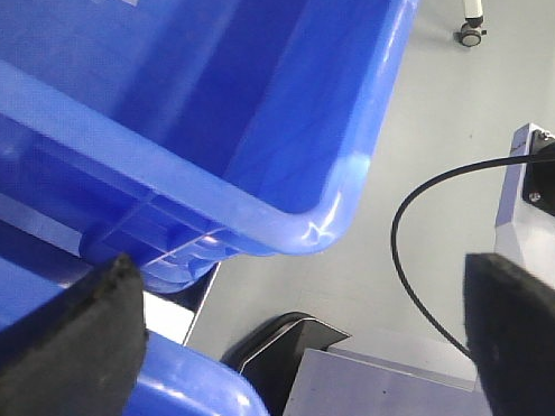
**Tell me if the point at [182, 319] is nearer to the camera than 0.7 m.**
yep

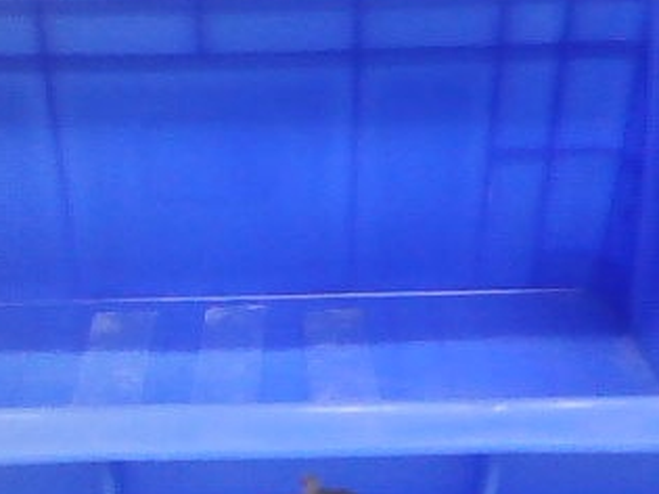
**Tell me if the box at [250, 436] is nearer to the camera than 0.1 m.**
nope

